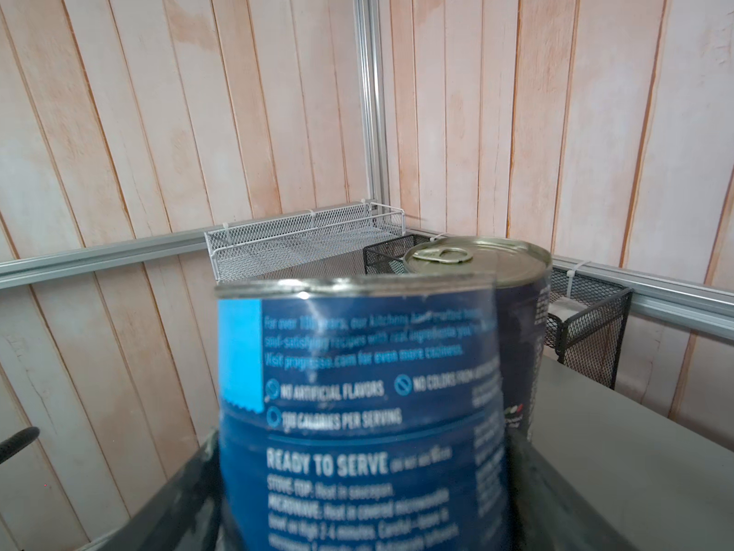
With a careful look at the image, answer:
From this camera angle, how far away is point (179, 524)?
0.215 feet

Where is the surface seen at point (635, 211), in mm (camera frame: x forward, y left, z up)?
(320, -275, 62)

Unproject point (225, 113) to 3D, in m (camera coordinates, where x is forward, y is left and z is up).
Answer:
(0.501, 0.234, 0.252)

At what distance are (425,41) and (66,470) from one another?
2.917ft

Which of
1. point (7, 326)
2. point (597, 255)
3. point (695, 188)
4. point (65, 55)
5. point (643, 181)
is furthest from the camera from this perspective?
point (7, 326)

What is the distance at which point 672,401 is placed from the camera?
330 millimetres

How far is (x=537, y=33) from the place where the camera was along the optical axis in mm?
356

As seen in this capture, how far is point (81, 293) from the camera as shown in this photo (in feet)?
1.526

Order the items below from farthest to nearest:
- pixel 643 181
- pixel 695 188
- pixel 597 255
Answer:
pixel 597 255
pixel 643 181
pixel 695 188

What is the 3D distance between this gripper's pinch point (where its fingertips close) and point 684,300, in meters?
0.333

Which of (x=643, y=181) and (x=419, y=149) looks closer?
(x=643, y=181)

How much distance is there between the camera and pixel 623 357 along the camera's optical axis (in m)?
0.360

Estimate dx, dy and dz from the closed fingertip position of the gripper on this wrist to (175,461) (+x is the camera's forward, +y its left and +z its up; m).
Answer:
(0.500, 0.368, -0.288)

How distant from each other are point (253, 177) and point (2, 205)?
0.331 m

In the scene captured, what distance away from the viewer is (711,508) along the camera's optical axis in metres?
0.146

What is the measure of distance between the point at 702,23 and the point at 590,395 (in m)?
0.300

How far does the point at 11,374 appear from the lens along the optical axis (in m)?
0.448

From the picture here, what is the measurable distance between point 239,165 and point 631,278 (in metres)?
0.562

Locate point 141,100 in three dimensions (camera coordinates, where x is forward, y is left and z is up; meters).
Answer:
(0.447, 0.336, 0.245)

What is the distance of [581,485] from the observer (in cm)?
15.9

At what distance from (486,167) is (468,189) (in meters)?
0.044

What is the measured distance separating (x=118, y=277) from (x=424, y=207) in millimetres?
527

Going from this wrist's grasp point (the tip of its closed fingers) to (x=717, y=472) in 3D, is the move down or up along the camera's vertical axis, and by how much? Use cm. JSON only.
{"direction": "down", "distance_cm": 4.3}

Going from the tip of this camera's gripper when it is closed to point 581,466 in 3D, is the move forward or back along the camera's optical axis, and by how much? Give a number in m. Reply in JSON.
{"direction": "forward", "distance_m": 0.073}

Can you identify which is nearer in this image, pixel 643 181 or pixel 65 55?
pixel 643 181

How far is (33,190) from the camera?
412 millimetres
